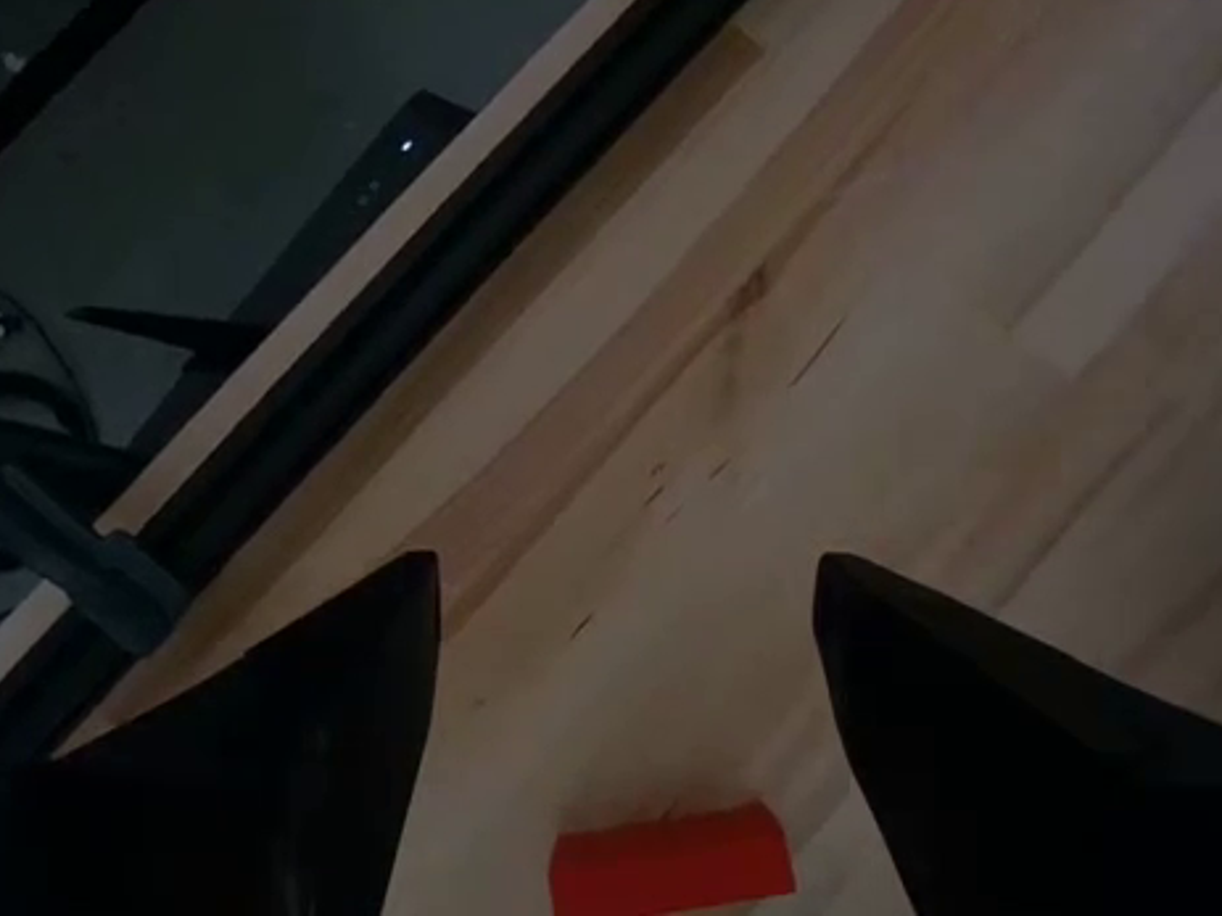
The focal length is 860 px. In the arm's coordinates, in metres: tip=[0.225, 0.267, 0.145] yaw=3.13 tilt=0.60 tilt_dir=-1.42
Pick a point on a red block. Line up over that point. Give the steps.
Red block: pixel (698, 861)
Going straight down, the gripper lands at: (652, 632)
Offset right in the image ≈ 0.011 m
Offset up in the image ≈ -0.058 m
Image right, in the arm's axes = (cos(yaw), sin(yaw)) = (cos(3.13), sin(3.13)) = (-1.000, 0.012)
Image up, in the arm's axes = (-sin(yaw), cos(yaw)) = (-0.012, -1.000)
Move = offset right × image right + offset up × image up = 0.011 × (-1.000, 0.012) + (-0.058) × (-0.012, -1.000) = (-0.010, 0.058) m
New position = tip + move = (0.225, 0.267) + (-0.010, 0.058) = (0.215, 0.325) m
Distance to move = √((-0.010)² + 0.058²) = 0.059 m
Already lined up (within 0.02 m)? 0.059 ≥ 0.02, so no
